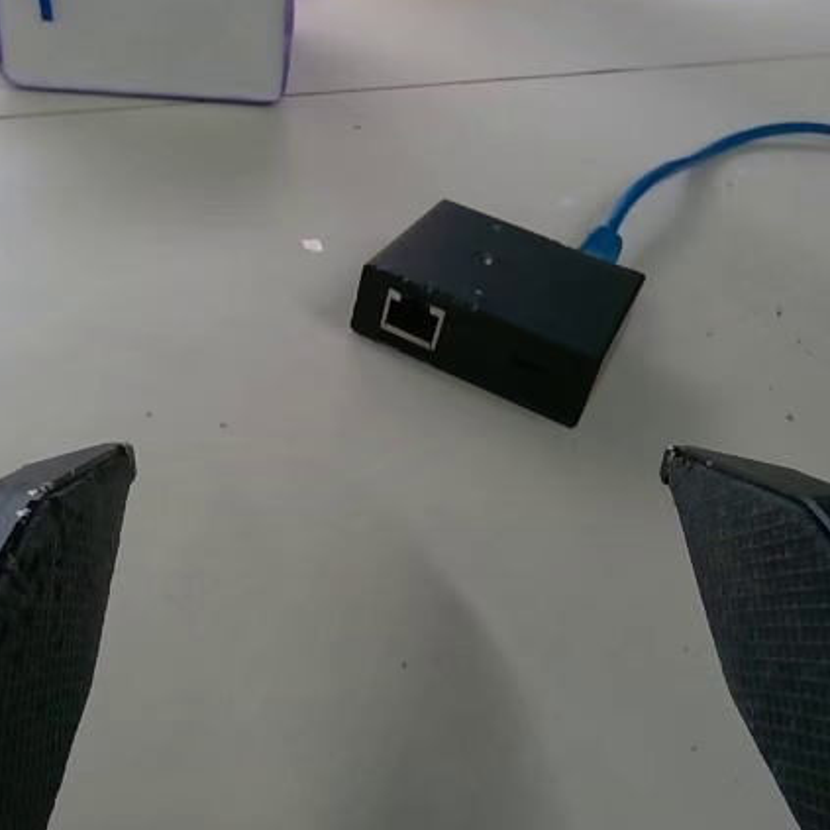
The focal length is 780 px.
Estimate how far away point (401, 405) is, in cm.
16.8
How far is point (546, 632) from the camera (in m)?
0.127
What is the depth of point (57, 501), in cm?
7.7
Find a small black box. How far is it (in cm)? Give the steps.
Location: (483, 299)
Endpoints: (382, 251), (608, 351)
Apparent size = sqrt((608 - 382)^2 + (351 - 251)^2) = 247 px
True size: about 5.5 cm
Distance from the camera = focal length * true size / apparent size = 780 * 5.5 / 247 = 17.4 cm
